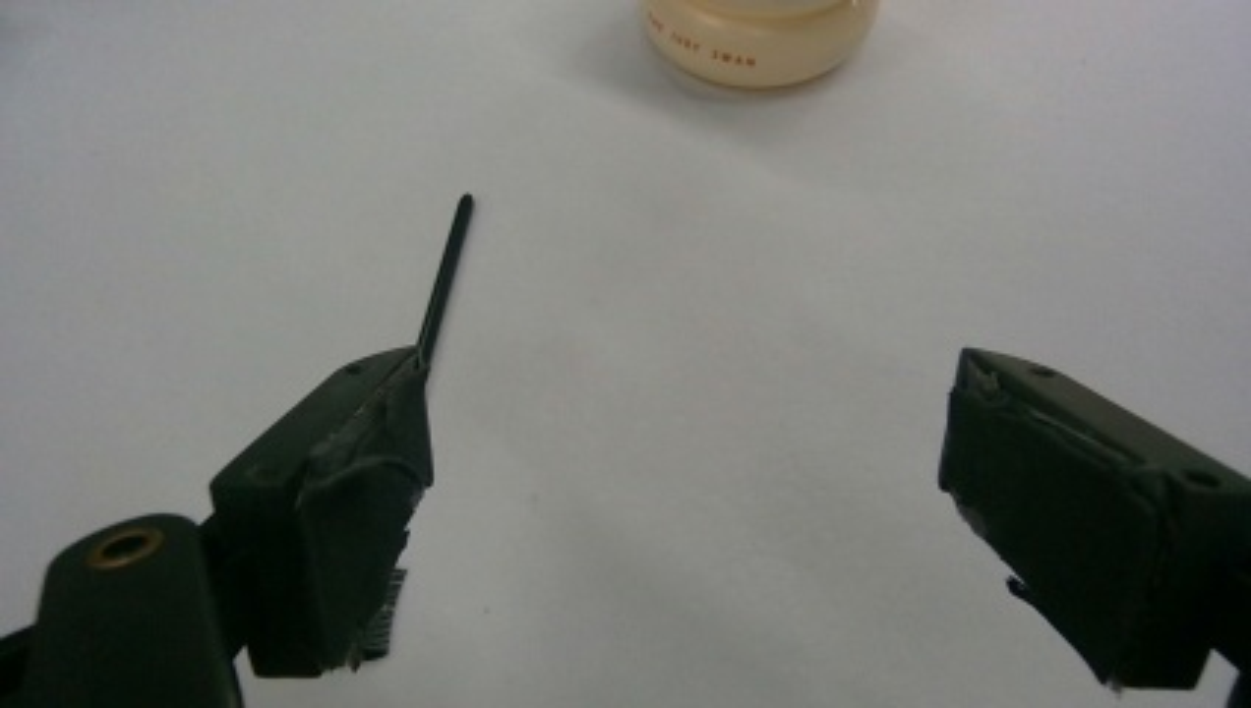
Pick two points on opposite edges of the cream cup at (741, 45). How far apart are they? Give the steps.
Physical size ≈ 8.3 cm
Edge pixels: (656, 45), (860, 45)
Size in pixels = 860 - 656 = 204 px
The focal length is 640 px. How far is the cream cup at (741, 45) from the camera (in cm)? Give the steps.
Depth = focal length * physical size / size in pixels = 640 * 8.3 / 204 = 26.0 cm
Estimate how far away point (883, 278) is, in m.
0.225
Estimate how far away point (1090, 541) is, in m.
0.070
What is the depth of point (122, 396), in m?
0.217
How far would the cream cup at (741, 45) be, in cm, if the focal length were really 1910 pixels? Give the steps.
Depth = focal length * physical size / size in pixels = 1910 * 8.3 / 204 = 77.7 cm
